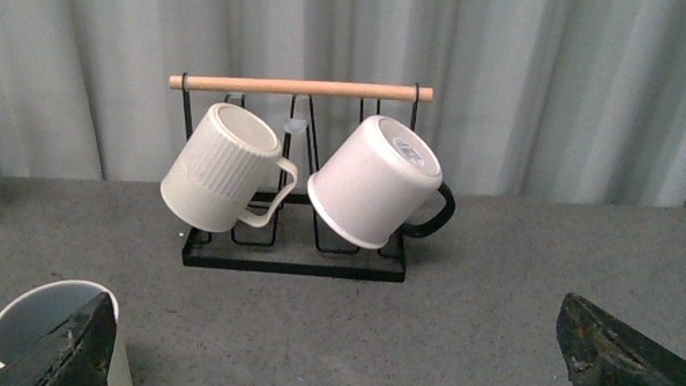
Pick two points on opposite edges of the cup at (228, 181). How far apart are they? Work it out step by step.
Physical size ~ 11.5 cm
Edges: (198, 227), (266, 125)
Size in the image = sqrt((266 - 198)**2 + (227 - 125)**2) = 123 px
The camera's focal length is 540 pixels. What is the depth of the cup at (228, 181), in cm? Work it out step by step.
Distance = focal length * physical size / size in the image = 540 * 11.5 / 123 = 50.5 cm
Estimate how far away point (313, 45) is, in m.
0.608
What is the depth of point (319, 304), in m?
0.506
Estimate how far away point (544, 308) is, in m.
0.499
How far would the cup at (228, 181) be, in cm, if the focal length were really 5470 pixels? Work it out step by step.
Distance = focal length * physical size / size in the image = 5470 * 11.5 / 123 = 511.4 cm
